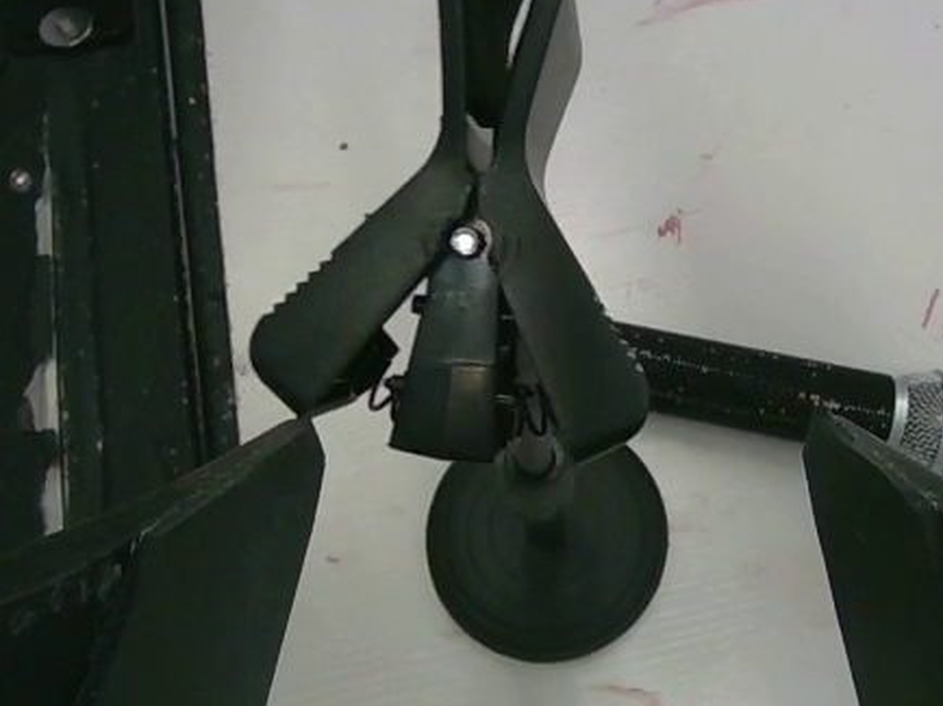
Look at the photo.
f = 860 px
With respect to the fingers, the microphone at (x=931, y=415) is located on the right.
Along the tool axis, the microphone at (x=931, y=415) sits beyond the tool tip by 5.0in.
